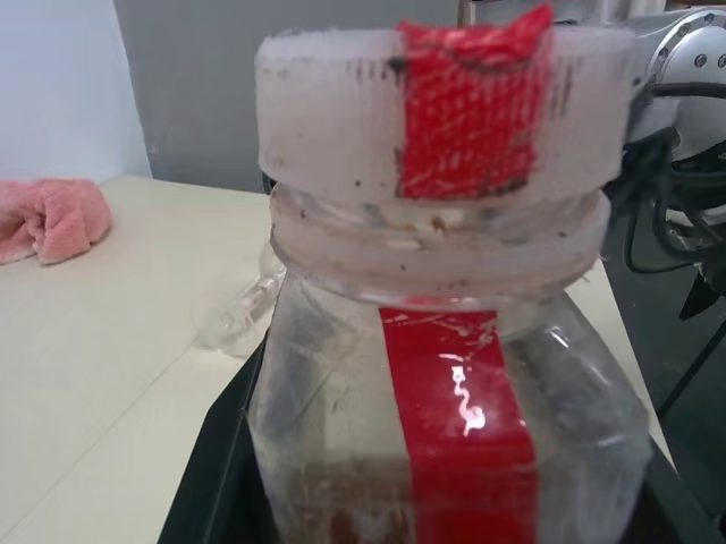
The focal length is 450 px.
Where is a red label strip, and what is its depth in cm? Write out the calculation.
Location: (478, 79)
Endpoints: (405, 102), (542, 102)
Apparent size = 542 - 405 = 137 px
Physical size ~ 1.9 cm
Distance from the camera = focal length * physical size / apparent size = 450 * 1.9 / 137 = 6.2 cm
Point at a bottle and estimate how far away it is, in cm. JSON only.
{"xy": [404, 155], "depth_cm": 6.8}
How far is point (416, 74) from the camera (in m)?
0.063
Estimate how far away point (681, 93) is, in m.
0.210
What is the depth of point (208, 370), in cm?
36.4
